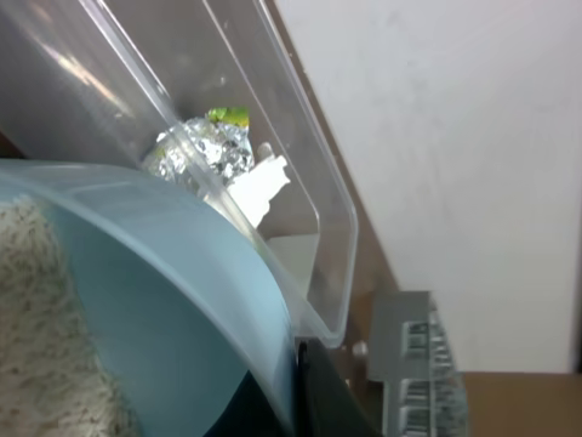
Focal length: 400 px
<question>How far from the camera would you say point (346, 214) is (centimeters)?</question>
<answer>~34.6 cm</answer>
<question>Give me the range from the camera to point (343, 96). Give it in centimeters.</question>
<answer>~58.4 cm</answer>
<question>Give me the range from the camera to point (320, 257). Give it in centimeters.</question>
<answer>~33.7 cm</answer>
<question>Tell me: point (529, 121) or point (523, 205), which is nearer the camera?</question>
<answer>Point (529, 121)</answer>
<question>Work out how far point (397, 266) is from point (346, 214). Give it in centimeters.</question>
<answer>~54.9 cm</answer>
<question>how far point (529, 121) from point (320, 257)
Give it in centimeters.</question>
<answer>~42.3 cm</answer>
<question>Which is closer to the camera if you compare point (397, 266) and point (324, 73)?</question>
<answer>Point (324, 73)</answer>
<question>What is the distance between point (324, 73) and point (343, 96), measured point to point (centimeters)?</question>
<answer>~4.5 cm</answer>
